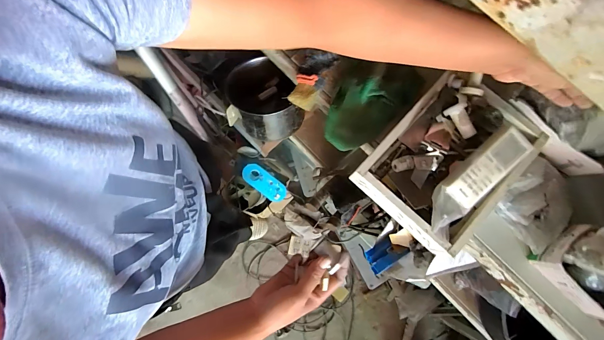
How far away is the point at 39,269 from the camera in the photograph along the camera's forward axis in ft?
0.540

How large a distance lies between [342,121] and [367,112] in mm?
43

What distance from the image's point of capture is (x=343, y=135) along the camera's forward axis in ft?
1.663

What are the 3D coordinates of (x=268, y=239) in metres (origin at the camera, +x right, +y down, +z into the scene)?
(-0.152, 0.318, 1.350)

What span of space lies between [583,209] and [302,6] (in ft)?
1.833

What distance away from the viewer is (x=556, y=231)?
44.2 cm

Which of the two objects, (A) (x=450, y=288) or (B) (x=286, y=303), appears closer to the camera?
(B) (x=286, y=303)

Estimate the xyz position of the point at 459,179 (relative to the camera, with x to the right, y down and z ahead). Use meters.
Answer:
(0.218, 0.013, 0.408)

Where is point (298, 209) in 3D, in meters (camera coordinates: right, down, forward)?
(-0.014, 0.176, 1.300)

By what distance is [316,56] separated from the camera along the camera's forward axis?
1.610 ft

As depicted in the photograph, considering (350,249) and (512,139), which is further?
(350,249)

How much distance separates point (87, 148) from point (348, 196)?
1.772ft

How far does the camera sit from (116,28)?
18.2cm

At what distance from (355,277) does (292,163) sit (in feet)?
1.933

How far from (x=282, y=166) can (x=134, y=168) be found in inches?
36.70

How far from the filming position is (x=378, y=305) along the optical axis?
1.319 m

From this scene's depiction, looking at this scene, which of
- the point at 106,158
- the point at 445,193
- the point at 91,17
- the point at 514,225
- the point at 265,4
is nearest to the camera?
the point at 91,17

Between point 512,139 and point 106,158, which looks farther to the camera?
point 512,139

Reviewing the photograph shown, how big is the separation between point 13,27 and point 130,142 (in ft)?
0.326

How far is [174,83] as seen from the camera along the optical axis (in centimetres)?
114.3

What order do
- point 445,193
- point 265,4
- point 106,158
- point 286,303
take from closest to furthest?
point 106,158 → point 265,4 → point 286,303 → point 445,193

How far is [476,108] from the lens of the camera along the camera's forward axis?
451mm

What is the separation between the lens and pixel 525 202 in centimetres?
45.5
